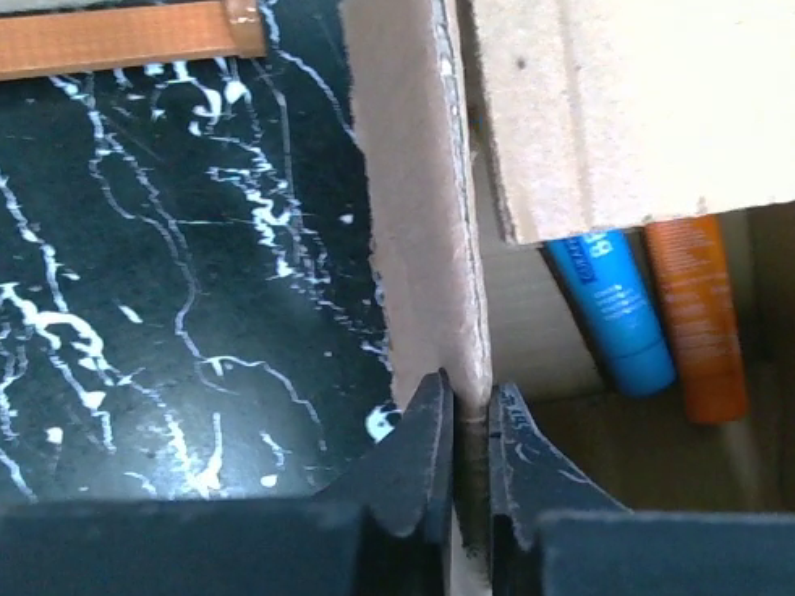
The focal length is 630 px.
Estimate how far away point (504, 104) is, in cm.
12.0
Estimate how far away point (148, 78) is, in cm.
27.0
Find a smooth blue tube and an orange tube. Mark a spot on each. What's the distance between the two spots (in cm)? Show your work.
Smooth blue tube: at (596, 264), depth ≈ 28.0 cm
Orange tube: at (685, 248), depth ≈ 28.3 cm
Offset across the image ≈ 4.1 cm
Depth offset = 28.3 - 28.0 = 0.3 cm
Straight-line distance = √(offset across the image² + depth offset²) = √(4.1² + 0.3²) = 4.1 cm
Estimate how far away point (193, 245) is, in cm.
27.8
